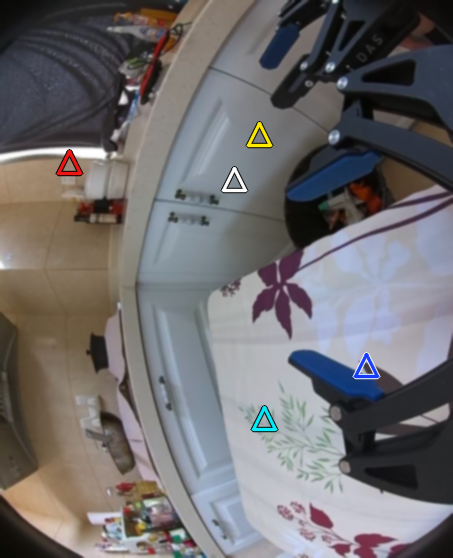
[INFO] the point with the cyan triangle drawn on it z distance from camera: 29.9cm.
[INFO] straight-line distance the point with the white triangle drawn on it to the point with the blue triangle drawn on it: 49.5cm.
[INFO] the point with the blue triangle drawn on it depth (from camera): 17.0cm.
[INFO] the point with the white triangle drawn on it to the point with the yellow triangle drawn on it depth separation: 10.4cm.
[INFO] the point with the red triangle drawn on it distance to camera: 68.8cm.
